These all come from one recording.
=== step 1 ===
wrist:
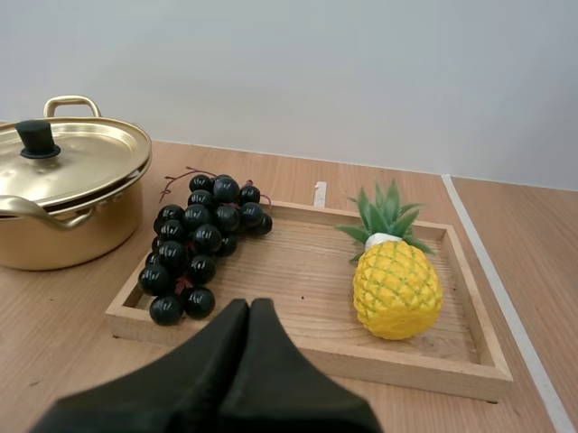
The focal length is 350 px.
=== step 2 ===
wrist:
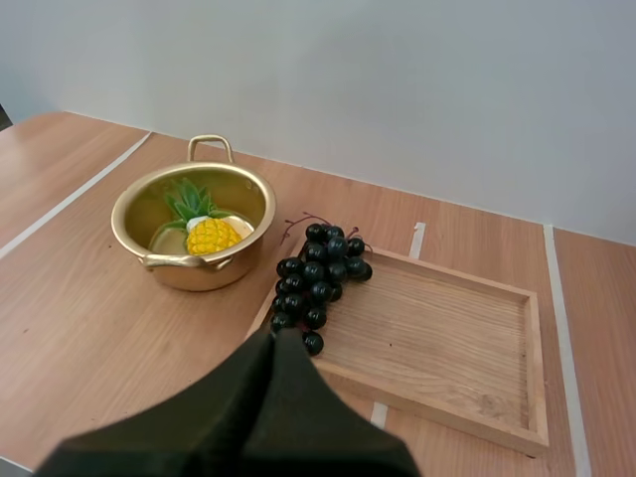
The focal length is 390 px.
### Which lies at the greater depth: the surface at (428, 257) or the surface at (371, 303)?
The surface at (428, 257) is the farther one.

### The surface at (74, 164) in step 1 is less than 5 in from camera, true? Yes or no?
No.

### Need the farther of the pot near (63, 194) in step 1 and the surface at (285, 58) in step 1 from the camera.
The surface at (285, 58) in step 1, it's more distant.

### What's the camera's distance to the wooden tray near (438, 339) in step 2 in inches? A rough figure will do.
The wooden tray near (438, 339) in step 2 sits about 15 in away.

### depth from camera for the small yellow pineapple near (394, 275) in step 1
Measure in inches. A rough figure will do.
Close to 9 in.

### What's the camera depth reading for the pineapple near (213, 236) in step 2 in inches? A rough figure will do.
15 in, roughly.

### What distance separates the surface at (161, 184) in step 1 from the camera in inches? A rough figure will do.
About 16 in.

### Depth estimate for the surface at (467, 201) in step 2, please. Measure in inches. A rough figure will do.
21 in, roughly.

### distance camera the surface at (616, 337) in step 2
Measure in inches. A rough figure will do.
Estimated at 16 in.

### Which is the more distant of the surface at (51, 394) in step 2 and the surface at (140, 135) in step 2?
The surface at (140, 135) in step 2, I'd say.

